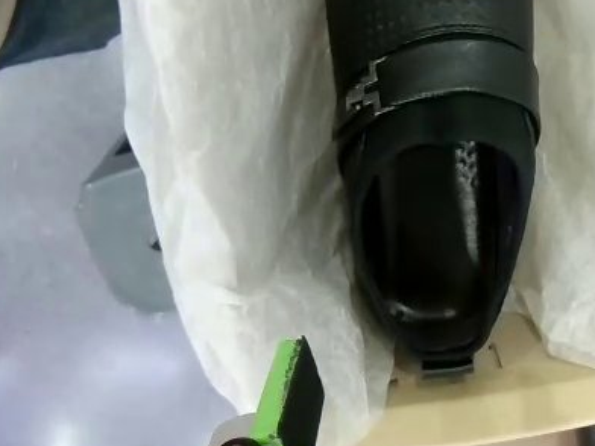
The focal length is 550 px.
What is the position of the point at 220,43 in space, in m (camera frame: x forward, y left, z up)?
(0.175, 0.026, 0.059)

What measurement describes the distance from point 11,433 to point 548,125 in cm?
221.9

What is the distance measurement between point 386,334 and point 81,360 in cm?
159.9

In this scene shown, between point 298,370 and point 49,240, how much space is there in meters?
1.47

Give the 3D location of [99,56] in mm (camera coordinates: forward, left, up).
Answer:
(1193, 471, 376)

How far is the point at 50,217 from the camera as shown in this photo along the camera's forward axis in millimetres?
1395

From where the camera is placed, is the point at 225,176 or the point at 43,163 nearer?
the point at 225,176

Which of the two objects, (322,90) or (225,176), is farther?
(322,90)

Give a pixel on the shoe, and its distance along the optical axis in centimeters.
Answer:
[431, 117], 17.6 centimeters

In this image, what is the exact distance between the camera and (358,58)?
0.20m

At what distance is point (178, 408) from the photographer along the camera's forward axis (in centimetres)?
163.7

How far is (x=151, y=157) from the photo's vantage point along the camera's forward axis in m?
0.19

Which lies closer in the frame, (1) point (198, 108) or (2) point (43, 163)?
(1) point (198, 108)

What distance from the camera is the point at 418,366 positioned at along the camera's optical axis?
24.2cm

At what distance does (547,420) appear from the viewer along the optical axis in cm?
20.6

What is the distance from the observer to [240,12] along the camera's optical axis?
0.592 ft

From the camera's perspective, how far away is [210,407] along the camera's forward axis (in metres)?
1.62

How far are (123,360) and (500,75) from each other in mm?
1597
